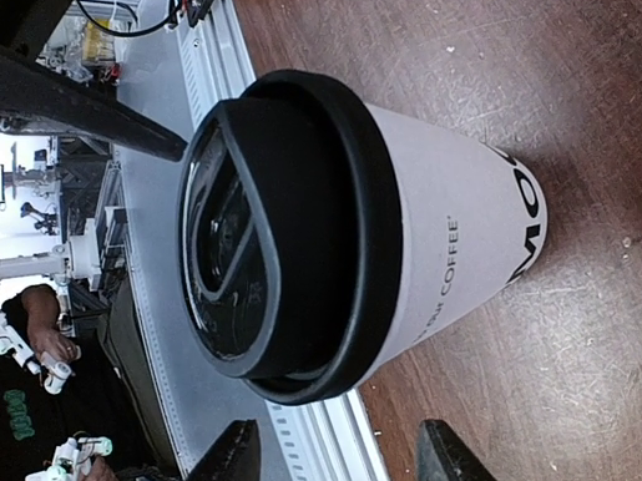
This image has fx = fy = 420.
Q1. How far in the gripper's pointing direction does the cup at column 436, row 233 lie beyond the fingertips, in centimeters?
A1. 2.1 cm

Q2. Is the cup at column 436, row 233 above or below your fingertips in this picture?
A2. Above

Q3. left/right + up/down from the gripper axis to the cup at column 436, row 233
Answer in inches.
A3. Right by 0.9 in, then up by 1.8 in

